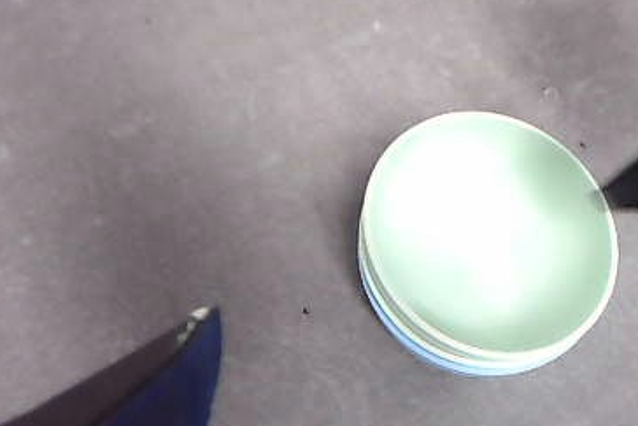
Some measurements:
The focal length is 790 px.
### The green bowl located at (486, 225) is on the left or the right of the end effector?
I'm going with right.

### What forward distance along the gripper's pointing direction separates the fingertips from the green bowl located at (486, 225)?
Around 33.9 centimeters to go.

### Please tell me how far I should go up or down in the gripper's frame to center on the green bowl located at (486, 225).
You'd move 13.3 centimeters down.

